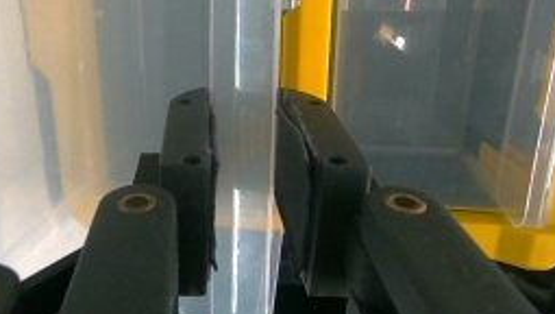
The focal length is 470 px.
<question>Of the spot at (x=462, y=219) and the spot at (x=264, y=208), which lies nearer to the camera? Answer in a sentence.</question>
<answer>The spot at (x=264, y=208) is nearer the lens.</answer>
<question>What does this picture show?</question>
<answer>A black two-fingered gripper is positioned around a clear plastic edge, with transparent containers and yellow parts behind it.</answer>
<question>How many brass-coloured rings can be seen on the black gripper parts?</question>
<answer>Two rings.</answer>
<question>Report the depth value at the point seen at (x=242, y=105). I need it in m. Answer in a sentence.</question>
<answer>The point seen at (x=242, y=105) sits about 0.09m away.</answer>
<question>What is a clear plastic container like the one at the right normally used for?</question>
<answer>It is normally used for storing and holding things.</answer>
<question>The spot at (x=266, y=1) or the spot at (x=46, y=145): which one is nearer the camera? Tell me briefly.</question>
<answer>The spot at (x=266, y=1).</answer>
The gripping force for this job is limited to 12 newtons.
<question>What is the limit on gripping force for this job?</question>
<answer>The gripping force is limited to 12 newtons.</answer>
